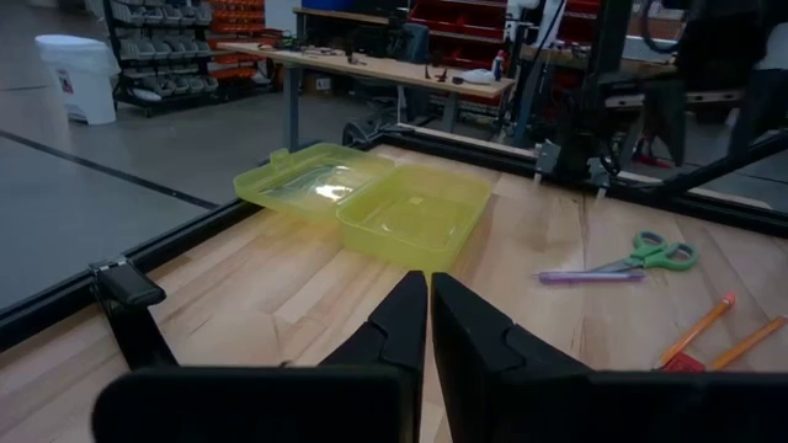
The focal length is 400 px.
- Which of the purple pen seen at x=554, y=277 or the orange pencil seen at x=723, y=361 does not have the other one to its left, from the camera's view?
= the purple pen
- Which of the gripper's sides, left or right, faces away from the purple pen seen at x=554, y=277 from the wrist camera's view?
= left
- Going by the picture, should the orange pencil seen at x=723, y=361 be shifted left or right to make it more off-centre?
= right
